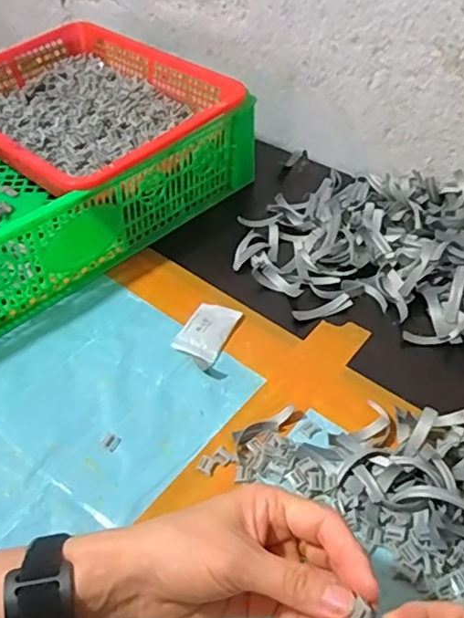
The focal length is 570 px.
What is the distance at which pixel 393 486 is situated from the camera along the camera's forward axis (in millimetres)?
395

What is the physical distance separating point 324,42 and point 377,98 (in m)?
0.082

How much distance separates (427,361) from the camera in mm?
507

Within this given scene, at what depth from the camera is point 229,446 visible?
1.384 ft

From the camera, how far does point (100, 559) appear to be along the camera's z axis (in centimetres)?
29.5

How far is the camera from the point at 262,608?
0.308 m

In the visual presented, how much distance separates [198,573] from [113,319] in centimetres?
28.4

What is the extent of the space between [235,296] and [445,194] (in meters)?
0.226

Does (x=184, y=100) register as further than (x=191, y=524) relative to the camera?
Yes

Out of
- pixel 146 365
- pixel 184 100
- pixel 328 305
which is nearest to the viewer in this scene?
pixel 146 365

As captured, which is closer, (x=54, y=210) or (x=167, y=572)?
(x=167, y=572)

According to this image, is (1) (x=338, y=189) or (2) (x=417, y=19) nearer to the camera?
(2) (x=417, y=19)

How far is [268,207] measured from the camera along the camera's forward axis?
25.02 inches

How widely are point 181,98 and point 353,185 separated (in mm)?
217

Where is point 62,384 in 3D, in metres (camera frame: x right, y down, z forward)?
(-0.141, 0.063, 0.469)

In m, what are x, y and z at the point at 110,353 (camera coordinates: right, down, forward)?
(-0.105, 0.039, 0.491)

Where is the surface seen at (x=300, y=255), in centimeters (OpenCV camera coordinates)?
(6.7, -5.3, 57.5)

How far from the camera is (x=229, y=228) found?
0.608m

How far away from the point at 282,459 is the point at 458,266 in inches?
9.82

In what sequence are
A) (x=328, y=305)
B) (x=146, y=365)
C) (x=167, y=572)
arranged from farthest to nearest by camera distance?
(x=328, y=305), (x=146, y=365), (x=167, y=572)

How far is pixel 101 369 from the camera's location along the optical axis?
476mm

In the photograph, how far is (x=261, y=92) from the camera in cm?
71.6

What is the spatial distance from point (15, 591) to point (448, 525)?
0.864 ft
